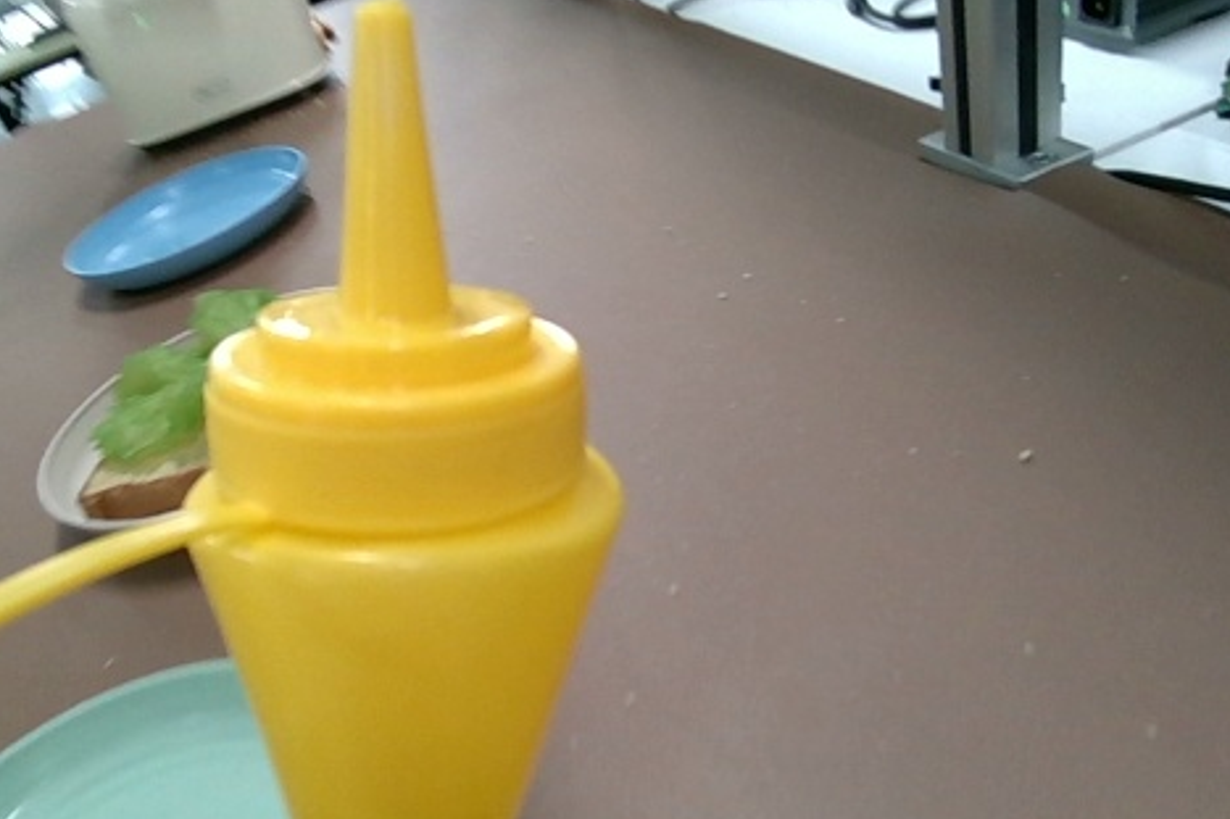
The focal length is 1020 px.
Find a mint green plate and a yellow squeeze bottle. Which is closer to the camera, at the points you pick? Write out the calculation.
Mint green plate: at (130, 817), depth ≈ 32.0 cm
Yellow squeeze bottle: at (393, 417), depth ≈ 8.7 cm
Comparison: 8.7 < 32.0
Closer: yellow squeeze bottle
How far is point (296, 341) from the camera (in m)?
0.092
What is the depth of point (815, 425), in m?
0.381
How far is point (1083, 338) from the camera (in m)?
0.372
